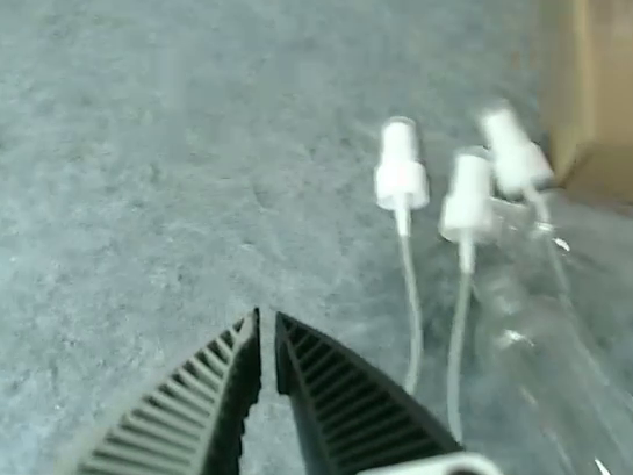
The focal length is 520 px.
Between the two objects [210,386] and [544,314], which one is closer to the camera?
[210,386]

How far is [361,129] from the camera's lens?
247 millimetres

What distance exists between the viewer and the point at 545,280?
0.707 ft

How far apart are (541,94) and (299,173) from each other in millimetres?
116

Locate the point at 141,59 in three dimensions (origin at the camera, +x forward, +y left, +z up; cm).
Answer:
(27.9, 9.3, 9.4)

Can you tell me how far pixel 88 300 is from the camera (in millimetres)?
244

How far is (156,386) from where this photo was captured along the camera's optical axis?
99 mm

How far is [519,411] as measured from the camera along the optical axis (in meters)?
0.206

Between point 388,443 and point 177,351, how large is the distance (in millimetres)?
164

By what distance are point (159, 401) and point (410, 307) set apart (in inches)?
5.68

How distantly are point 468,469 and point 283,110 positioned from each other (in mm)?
208

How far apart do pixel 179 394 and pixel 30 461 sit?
0.593ft

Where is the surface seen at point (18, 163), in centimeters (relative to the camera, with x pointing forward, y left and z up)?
(27.0, 15.3, 3.8)

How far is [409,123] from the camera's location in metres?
0.242

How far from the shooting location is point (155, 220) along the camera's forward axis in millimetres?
250

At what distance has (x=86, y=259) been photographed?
25.0cm

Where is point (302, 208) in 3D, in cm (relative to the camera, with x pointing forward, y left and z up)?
(24.0, 0.6, 1.3)

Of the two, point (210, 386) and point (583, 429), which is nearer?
point (210, 386)

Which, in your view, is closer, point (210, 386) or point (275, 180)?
point (210, 386)

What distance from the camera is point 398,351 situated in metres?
0.218

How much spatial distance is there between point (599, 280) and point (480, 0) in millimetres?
146
